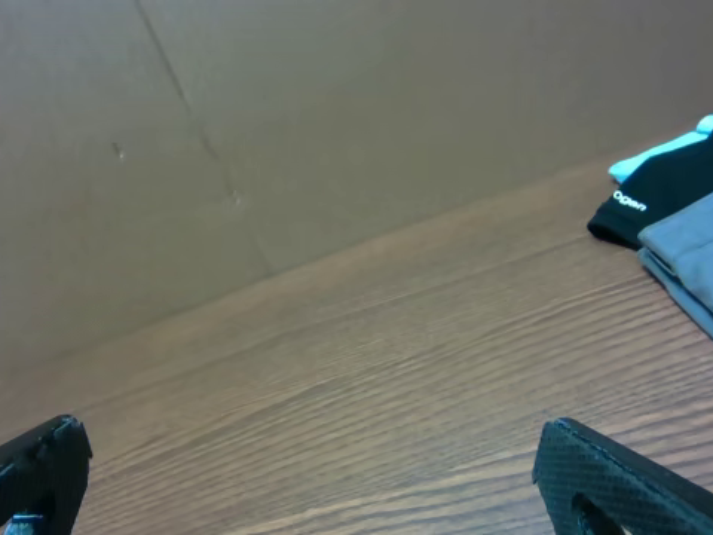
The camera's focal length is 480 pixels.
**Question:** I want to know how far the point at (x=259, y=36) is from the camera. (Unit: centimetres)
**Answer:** 51.2

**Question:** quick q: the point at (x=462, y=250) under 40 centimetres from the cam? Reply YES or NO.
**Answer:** NO.

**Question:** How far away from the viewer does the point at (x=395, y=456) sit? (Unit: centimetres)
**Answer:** 32.0

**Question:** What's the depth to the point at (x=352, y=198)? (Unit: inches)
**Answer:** 23.8

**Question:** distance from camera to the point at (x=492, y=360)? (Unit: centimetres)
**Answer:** 36.8

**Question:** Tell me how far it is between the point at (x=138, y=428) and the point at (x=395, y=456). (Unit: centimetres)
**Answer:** 26.8

